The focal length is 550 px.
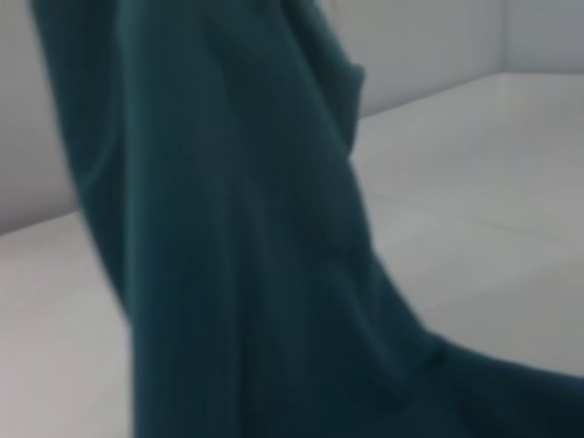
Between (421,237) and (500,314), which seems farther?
(421,237)

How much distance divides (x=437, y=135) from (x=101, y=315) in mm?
516

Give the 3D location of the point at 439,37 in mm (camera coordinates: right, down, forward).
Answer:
(252, -326, 990)

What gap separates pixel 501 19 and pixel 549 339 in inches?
35.27

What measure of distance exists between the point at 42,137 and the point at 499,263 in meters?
0.54

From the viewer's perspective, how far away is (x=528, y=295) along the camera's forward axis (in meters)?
0.37

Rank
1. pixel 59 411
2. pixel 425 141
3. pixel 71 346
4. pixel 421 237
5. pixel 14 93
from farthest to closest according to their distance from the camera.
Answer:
pixel 425 141, pixel 14 93, pixel 421 237, pixel 71 346, pixel 59 411

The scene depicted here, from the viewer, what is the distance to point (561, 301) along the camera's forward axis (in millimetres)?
354

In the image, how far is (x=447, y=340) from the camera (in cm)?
32.7

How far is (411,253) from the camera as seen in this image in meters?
0.45

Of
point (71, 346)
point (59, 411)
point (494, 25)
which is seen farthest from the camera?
point (494, 25)

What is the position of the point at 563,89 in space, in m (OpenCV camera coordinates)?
(0.427, -0.211, 0.896)

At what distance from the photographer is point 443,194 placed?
556 millimetres

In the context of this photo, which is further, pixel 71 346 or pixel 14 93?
pixel 14 93

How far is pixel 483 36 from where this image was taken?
104.7 centimetres

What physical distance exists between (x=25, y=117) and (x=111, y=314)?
348mm

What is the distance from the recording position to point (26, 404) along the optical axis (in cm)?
33.9

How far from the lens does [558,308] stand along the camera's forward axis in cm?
34.7

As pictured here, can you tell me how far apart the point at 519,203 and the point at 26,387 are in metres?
0.42

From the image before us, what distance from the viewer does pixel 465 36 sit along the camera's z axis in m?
1.02

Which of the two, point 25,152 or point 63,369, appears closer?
point 63,369

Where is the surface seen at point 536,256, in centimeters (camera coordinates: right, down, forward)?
(17.6, 2.6, 41.2)

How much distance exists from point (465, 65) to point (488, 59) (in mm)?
61
